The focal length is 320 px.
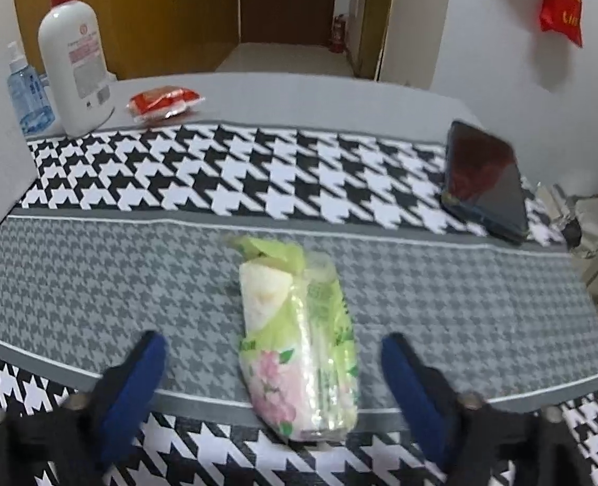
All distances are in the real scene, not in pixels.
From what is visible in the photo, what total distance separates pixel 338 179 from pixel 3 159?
27.5cm

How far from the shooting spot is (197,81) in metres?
0.35

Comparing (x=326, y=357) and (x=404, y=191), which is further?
(x=404, y=191)

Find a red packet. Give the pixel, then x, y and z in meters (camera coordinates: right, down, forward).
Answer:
(164, 101), at (-0.125, -0.136, 0.267)

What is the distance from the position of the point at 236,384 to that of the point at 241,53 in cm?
342.8

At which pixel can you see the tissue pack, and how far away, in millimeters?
(298, 338), 114 millimeters

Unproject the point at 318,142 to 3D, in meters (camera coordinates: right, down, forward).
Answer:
(0.018, -0.086, 0.267)

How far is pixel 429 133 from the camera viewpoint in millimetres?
302

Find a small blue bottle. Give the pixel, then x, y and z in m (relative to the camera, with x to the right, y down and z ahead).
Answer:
(28, 93), at (-0.317, -0.183, 0.249)

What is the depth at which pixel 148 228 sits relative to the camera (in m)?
0.19

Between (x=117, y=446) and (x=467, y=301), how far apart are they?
18.3cm

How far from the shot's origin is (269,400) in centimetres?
10.8

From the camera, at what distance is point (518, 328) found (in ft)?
0.52

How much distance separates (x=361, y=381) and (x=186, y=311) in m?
0.09

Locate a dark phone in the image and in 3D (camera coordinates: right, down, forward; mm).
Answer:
[485, 180], at (157, -52, 235)

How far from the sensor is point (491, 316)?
162mm

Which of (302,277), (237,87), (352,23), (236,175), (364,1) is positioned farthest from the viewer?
(352,23)

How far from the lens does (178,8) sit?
4.855 feet

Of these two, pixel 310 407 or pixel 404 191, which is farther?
pixel 404 191

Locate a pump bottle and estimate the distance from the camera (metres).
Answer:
(75, 49), 0.209 metres

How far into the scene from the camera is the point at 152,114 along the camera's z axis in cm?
26.5

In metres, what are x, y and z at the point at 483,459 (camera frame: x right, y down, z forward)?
(0.041, 0.045, 0.049)
